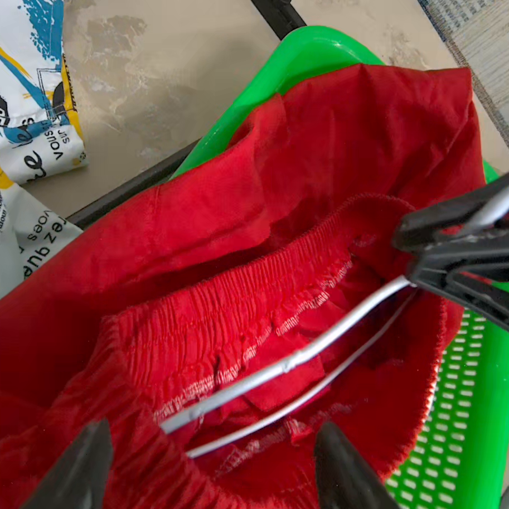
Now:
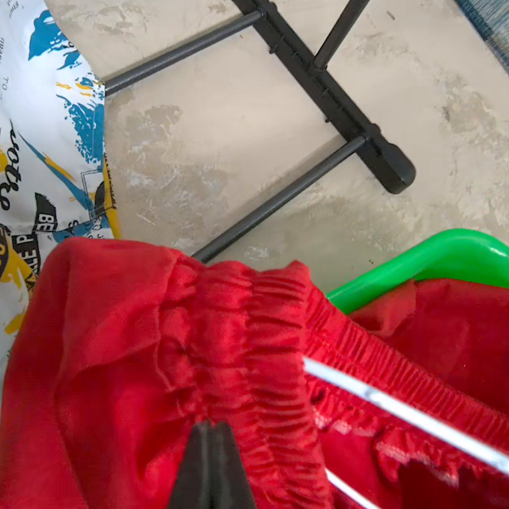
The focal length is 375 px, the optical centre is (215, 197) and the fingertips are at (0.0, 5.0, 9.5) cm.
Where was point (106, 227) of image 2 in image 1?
[67, 125]
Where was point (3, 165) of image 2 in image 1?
out of view
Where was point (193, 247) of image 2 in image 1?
[159, 157]
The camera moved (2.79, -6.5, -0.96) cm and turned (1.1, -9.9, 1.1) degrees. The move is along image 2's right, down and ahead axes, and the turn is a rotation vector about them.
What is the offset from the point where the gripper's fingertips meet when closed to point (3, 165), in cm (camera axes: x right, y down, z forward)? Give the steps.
Same point in image 1: out of view, so can't triangulate
Depth by eye ≈ 27.5 cm
Right of the camera ≈ -15.5 cm
Down from the camera ≈ -2.2 cm
From the fingertips = (right, down, depth) − fingertips = (-15.5, -2.2, 27.5) − (0.0, 5.0, 9.5) = (-15.5, -7.2, 18.0) cm
Would the fingertips close on that exact spot? no
